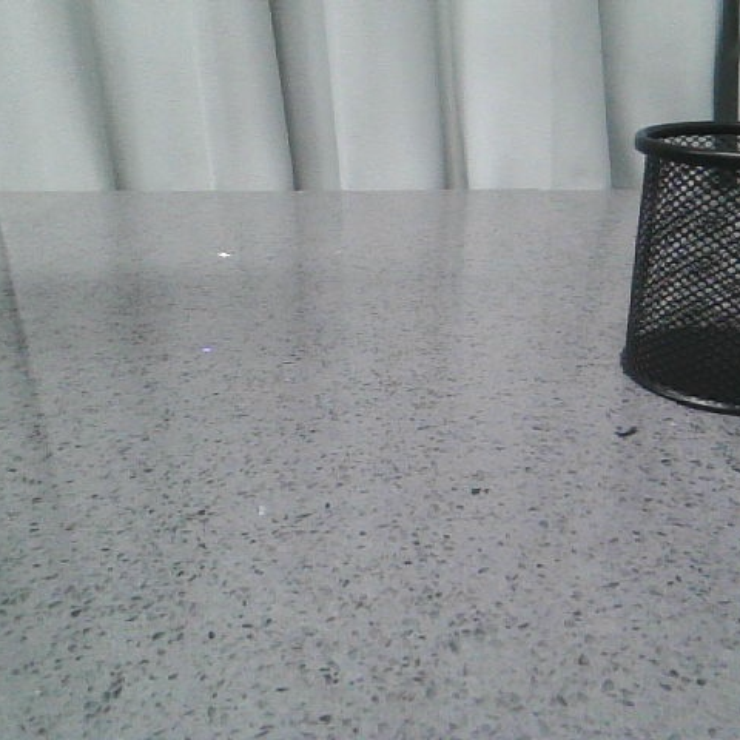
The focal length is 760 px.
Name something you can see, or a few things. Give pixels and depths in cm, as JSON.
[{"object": "grey curtain backdrop", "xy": [42, 94], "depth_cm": 63.7}, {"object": "black metal stand frame", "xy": [731, 40], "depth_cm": 74.3}]
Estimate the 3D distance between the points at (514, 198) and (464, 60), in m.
0.124
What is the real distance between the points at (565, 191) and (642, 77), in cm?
12.8
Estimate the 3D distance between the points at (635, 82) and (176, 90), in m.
0.414
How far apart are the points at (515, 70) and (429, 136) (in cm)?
9.1
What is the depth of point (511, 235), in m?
0.690
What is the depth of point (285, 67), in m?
0.683
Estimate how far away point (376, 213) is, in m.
0.683
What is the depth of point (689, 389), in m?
0.291
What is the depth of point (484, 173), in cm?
67.2
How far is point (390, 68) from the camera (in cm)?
63.4
